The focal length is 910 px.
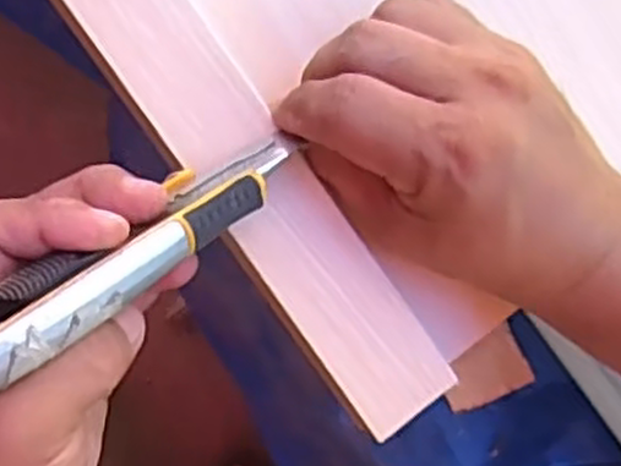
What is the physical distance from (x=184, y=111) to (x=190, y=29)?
2.9cm

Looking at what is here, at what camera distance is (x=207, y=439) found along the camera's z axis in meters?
1.021

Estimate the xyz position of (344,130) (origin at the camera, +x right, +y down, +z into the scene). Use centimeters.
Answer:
(1.1, -3.3, 29.2)

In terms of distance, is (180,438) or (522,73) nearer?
(522,73)

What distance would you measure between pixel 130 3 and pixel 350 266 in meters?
0.123

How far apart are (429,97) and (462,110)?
0.012 meters

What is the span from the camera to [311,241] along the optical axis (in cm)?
33.0

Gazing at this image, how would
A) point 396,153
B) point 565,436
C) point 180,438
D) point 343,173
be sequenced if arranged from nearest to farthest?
point 396,153, point 343,173, point 565,436, point 180,438

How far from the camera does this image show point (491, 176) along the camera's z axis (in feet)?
0.939

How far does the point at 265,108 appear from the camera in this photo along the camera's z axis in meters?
0.323

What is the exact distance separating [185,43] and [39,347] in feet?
0.397

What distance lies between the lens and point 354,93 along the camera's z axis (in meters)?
0.290

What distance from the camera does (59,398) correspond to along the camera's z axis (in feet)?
0.871

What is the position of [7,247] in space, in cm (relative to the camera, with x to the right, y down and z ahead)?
(-9.3, 0.5, 27.4)

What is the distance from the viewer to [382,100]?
0.289m

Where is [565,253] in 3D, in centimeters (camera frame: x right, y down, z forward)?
(8.4, 0.7, 31.0)

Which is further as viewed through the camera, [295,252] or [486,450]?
[486,450]

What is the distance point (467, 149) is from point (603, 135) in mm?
119

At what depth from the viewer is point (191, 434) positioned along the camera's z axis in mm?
1021

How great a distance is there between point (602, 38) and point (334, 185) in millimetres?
134

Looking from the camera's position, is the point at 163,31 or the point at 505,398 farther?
the point at 505,398

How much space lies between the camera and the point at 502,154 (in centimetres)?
28.5

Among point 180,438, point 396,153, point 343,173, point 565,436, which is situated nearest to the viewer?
point 396,153
